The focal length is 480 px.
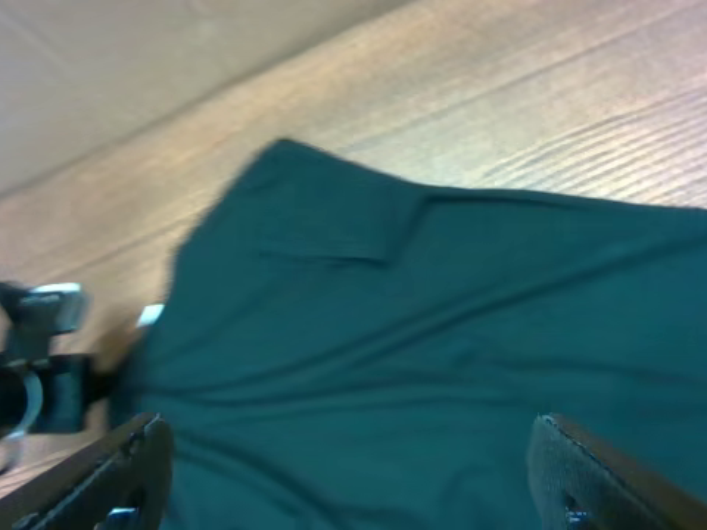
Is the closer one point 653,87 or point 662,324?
point 662,324

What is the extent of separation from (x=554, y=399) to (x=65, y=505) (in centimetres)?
38.8

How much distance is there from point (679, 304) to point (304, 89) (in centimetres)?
44.6

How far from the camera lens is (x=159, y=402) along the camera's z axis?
0.482 metres

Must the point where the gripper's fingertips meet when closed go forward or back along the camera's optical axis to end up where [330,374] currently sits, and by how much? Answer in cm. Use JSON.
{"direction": "forward", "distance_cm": 34.8}

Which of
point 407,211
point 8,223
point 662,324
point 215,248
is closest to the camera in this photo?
point 662,324

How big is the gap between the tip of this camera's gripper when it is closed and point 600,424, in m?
0.348

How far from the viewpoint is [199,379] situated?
1.564ft

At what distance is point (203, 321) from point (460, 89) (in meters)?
0.368

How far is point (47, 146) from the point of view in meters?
0.604

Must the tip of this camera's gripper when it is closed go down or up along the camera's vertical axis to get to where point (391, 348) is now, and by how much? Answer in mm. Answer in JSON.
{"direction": "down", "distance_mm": 41}

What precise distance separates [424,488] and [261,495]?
145 mm

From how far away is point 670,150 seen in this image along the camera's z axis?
0.426m

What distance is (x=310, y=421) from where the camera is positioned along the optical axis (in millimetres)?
434

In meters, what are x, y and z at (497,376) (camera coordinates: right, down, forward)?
(0.121, 0.094, 0.403)

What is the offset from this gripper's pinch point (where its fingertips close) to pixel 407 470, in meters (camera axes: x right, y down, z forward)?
(0.046, 0.136, 0.303)

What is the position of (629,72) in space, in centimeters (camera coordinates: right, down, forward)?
(26.8, -18.7, 46.2)

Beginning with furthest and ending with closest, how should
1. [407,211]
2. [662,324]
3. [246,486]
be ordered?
1. [407,211]
2. [246,486]
3. [662,324]

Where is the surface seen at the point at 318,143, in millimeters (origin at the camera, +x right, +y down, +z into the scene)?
(-39, -137, 539)

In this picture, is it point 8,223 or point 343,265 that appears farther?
point 8,223

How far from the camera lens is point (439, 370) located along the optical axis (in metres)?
0.419

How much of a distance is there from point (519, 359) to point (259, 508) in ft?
0.853

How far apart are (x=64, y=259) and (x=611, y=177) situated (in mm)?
620

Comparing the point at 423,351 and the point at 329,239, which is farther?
the point at 329,239

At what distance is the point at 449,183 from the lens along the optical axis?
0.476m

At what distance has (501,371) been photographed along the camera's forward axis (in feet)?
1.324

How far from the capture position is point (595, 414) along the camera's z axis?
0.373 metres
